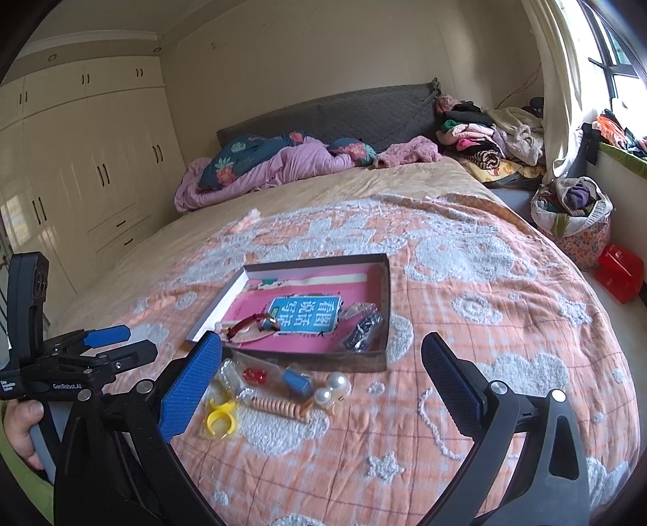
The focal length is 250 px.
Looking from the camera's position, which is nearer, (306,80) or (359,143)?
(359,143)

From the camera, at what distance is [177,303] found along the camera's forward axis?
0.520 meters

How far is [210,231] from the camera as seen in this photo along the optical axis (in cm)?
102.6

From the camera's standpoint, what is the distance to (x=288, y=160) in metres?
1.511

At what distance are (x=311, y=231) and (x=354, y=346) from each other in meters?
0.476

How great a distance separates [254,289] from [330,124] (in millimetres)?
1855

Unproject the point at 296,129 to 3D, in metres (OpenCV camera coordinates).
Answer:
(-0.217, -1.197, 1.953)

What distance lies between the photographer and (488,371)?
0.220m

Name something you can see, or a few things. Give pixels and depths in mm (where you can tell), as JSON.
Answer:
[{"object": "small blue box", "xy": [297, 380], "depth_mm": 250}, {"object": "peach spiral tie", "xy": [279, 404]}, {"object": "red box", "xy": [618, 273]}, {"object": "brown-strap watch", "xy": [251, 321], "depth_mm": 338}, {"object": "shallow dark box", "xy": [307, 359], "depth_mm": 284}, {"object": "fabric basket", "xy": [574, 214]}]

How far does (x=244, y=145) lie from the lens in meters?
1.565

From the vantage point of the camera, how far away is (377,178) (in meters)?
1.155

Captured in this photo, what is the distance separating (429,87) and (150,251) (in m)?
2.317

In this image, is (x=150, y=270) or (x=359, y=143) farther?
(x=359, y=143)

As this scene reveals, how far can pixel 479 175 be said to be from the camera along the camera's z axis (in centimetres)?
122.2

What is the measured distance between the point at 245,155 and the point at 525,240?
5.347 feet

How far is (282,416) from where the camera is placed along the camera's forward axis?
25.1cm

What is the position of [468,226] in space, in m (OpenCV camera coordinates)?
(0.364, -0.097, 0.535)

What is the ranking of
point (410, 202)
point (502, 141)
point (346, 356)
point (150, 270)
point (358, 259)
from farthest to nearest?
1. point (502, 141)
2. point (150, 270)
3. point (410, 202)
4. point (358, 259)
5. point (346, 356)
